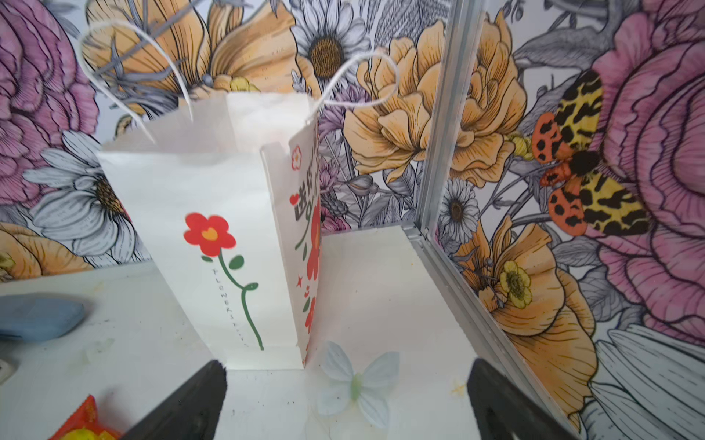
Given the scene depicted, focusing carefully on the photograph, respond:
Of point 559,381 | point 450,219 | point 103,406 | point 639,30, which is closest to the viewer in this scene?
point 639,30

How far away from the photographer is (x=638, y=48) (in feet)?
0.683

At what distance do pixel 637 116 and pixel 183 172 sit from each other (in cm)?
36.9

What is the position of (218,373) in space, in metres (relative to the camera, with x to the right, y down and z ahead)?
(-0.045, 0.046, 0.087)

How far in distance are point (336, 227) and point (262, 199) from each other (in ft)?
1.281

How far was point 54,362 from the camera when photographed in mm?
335

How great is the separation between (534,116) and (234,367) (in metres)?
0.479

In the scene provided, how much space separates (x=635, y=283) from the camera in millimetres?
229

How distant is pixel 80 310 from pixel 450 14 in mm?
705

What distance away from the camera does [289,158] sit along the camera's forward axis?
0.617ft

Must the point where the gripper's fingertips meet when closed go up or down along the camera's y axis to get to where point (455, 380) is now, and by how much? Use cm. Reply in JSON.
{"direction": "down", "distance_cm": 12.0}

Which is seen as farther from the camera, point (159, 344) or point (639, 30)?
point (159, 344)

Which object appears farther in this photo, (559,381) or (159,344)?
(159,344)

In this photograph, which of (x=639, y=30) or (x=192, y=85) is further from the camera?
(x=192, y=85)

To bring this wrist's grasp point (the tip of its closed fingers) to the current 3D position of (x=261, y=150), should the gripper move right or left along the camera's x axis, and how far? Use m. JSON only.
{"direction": "left", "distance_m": 0.055}

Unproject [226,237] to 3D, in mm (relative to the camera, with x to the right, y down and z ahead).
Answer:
(-96, 4, 200)

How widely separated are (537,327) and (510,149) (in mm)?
234

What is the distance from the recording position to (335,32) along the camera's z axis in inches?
14.45

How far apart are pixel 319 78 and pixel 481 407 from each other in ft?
1.425

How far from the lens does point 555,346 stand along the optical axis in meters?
0.316

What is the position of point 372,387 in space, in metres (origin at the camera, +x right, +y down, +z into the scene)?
(0.032, 0.176, 0.302)

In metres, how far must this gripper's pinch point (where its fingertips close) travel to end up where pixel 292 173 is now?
0.145

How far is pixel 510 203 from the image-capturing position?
358 mm

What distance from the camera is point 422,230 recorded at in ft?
1.877

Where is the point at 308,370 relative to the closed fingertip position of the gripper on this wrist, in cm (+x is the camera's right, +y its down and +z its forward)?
(-4.6, 11.5, 22.5)

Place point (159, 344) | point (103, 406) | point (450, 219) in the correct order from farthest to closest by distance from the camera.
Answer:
point (450, 219) > point (159, 344) > point (103, 406)

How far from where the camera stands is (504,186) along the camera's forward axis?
0.363 m
